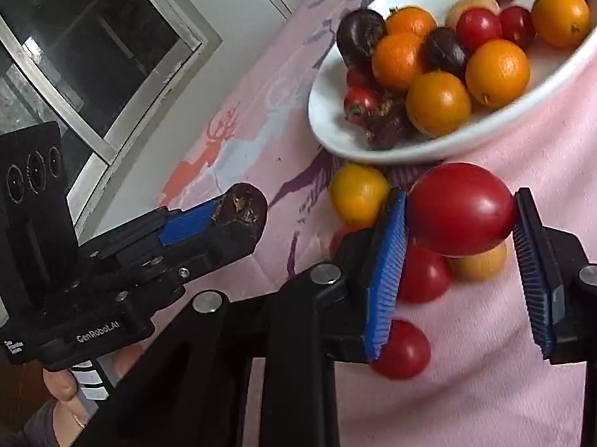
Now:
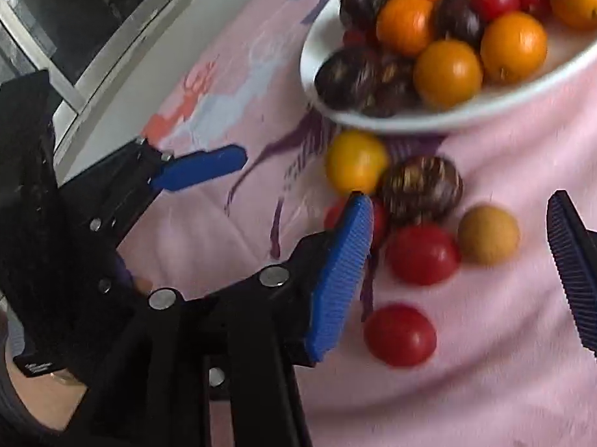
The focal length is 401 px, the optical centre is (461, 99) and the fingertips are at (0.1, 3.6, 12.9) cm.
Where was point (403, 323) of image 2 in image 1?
[399, 339]
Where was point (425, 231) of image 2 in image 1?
[418, 252]
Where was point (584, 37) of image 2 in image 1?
[565, 54]
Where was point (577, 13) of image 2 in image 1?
[557, 32]
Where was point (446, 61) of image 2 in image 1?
[433, 92]
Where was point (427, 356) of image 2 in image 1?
[421, 369]
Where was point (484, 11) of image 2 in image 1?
[469, 40]
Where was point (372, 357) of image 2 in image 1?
[371, 371]
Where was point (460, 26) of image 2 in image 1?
[446, 57]
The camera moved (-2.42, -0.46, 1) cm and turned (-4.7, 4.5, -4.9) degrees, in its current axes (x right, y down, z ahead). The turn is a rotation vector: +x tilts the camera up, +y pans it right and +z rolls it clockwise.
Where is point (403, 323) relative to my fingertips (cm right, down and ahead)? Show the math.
Same point in image 1: (399, 339)
Lens distortion: too large to triangulate
Depth by eye ≈ 14.0 cm
Right of the camera ≈ -2.3 cm
Down from the camera ≈ 8.9 cm
From the fingertips = (right, down, depth) - fingertips = (-2.3, 8.9, 14.0) - (0.1, 3.6, 12.9) = (-2.4, 5.3, 1.1) cm
Between the fingers? no
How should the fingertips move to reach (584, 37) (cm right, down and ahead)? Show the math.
Same point in image 1: (565, 54)
Lens distortion: small
With the camera's turn undone = (565, 54) rotated by (4.7, -4.5, 4.9) degrees = (538, 29)
Disparity in x = 538 - 584 = -46 px
Pixels from centre = 538 - 461 = 77 px
Depth = (focal length × move right - pixels from centre × move ahead) / disparity = (401 × (-2.42) - 77 × 1) / (-46) = (-970.42 - 77) / (-46) = -1047.42 / (-46) = 22.8 cm
Right of the camera ≈ 7.3 cm
Down from the camera ≈ -3.7 cm
From the fingertips = (right, down, depth) - fingertips = (7.3, -3.7, 22.8) - (0.1, 3.6, 12.9) = (7.2, -7.3, 9.9) cm
Between the fingers? no
